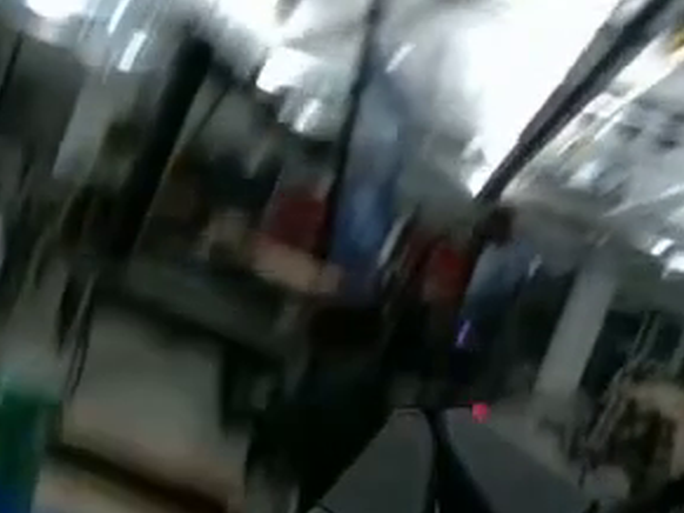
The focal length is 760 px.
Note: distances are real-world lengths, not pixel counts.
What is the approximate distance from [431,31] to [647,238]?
156.9 centimetres

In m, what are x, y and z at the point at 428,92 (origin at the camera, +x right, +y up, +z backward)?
(0.461, 0.857, -4.076)

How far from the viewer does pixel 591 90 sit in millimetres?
3902

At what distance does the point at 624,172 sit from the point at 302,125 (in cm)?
170.4

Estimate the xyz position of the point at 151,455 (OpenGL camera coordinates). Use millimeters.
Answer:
(-203, -212, -804)

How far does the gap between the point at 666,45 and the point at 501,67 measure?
2.688 feet

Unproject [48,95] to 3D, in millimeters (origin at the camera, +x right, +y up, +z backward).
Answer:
(-1601, 873, -4260)

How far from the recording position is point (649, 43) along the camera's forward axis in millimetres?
3848

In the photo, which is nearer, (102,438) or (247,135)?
(102,438)

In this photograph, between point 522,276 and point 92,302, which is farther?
point 522,276

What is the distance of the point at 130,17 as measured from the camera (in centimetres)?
422.8

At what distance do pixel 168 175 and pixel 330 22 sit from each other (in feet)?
10.242

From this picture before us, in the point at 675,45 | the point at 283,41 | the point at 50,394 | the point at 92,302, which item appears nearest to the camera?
the point at 50,394

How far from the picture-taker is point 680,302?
155.35 inches

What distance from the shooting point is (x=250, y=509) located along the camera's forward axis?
741 mm

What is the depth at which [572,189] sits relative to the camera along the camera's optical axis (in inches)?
158.96

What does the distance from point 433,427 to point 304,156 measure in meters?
3.785

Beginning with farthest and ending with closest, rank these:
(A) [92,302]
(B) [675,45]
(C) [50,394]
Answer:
(B) [675,45] → (A) [92,302] → (C) [50,394]

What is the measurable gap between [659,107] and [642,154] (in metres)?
0.246

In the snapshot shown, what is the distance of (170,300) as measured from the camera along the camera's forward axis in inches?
43.56

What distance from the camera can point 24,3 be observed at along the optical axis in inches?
163.23

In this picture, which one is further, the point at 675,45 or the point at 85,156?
the point at 85,156

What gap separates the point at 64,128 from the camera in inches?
169.19
